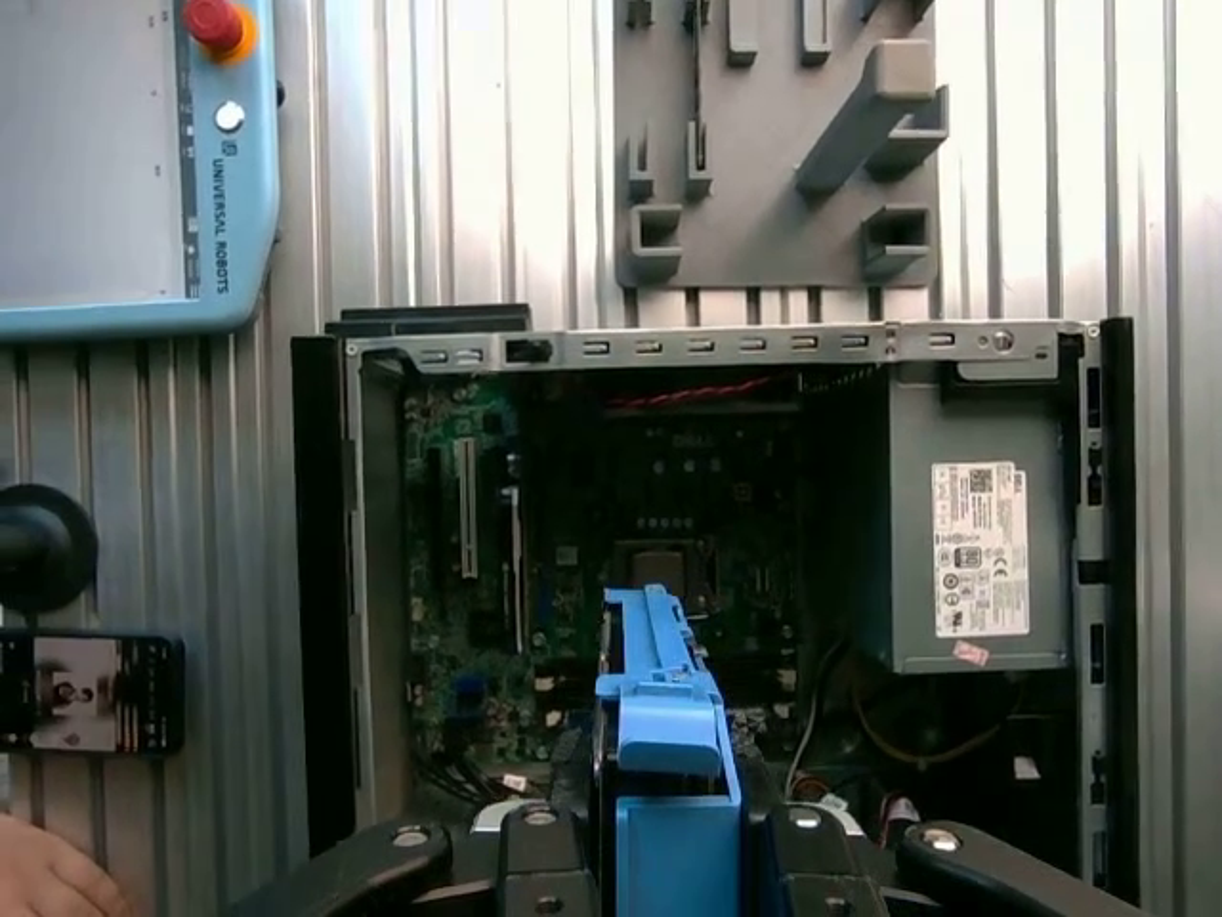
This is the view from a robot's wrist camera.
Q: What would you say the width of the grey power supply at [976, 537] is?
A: 4.2 inches or so.
